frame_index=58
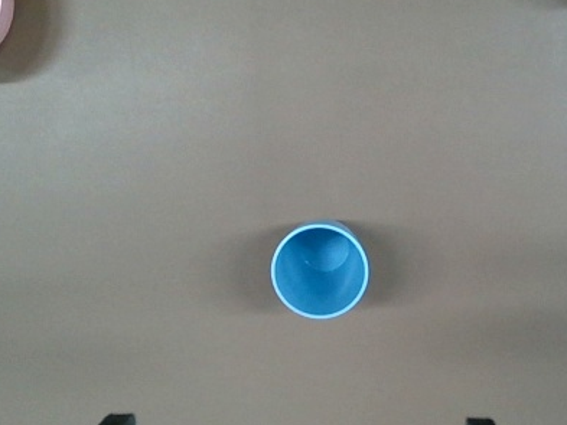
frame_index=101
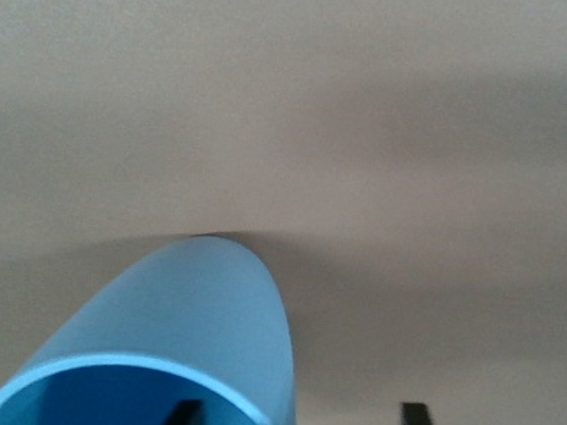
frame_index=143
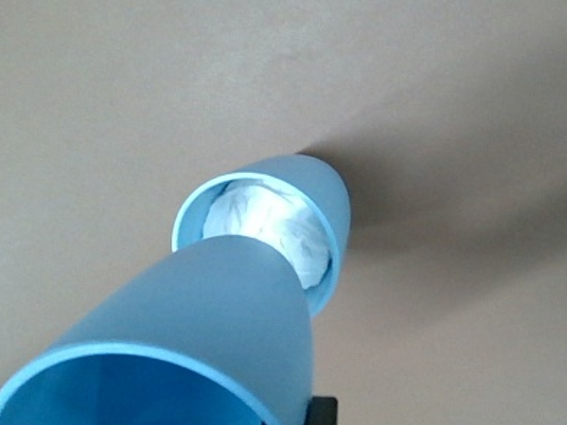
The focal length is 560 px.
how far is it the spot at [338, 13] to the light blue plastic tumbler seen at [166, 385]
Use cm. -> 22.1 centimetres.
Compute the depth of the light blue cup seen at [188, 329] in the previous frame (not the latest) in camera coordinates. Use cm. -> 13.9 centimetres.
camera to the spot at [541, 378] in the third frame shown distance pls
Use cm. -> 34.4 centimetres.
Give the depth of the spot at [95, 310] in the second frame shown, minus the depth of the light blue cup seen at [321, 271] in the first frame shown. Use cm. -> -40.1 centimetres.
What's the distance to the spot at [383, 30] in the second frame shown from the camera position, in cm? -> 19.4 centimetres.
